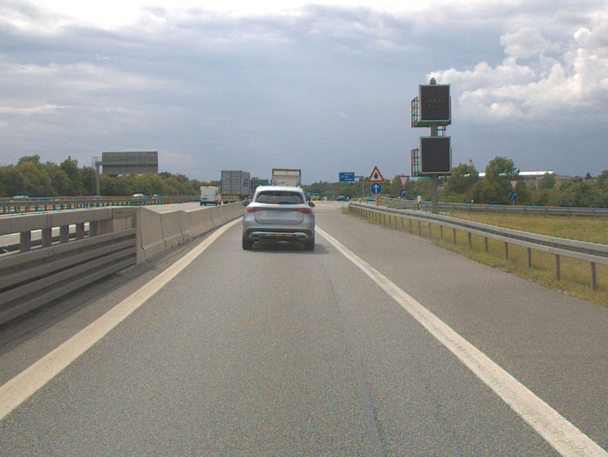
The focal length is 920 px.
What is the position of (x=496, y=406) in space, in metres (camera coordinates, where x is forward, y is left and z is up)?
(6.65, -1.38, -1.21)

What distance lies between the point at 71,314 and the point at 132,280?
3.97 metres

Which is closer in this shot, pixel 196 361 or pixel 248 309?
pixel 196 361

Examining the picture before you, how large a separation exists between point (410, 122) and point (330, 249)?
2100 cm

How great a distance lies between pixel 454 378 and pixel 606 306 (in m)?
6.03

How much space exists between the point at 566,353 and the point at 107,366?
4.26 meters

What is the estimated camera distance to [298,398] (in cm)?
691

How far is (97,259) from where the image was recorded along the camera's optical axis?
616 inches

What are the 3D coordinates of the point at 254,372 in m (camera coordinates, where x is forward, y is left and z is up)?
(7.84, 0.42, -1.16)

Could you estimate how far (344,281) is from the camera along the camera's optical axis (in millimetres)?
15643

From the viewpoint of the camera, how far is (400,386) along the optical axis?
7.33 metres

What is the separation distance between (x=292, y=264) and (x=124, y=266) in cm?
381

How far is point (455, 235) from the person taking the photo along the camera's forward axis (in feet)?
90.4

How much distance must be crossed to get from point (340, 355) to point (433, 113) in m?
34.2

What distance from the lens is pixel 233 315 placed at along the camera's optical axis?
11.2m

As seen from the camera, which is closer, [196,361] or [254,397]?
[254,397]

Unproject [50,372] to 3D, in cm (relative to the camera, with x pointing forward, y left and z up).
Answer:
(778, 213, -115)

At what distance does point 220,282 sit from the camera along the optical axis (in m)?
15.1

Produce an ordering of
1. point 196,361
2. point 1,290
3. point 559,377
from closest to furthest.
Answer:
1. point 559,377
2. point 196,361
3. point 1,290

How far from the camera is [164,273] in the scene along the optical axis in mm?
16626

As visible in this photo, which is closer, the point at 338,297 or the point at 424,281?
the point at 338,297

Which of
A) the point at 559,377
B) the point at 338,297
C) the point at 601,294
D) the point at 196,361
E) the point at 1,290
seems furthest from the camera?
the point at 601,294

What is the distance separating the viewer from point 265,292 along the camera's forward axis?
13.8 metres
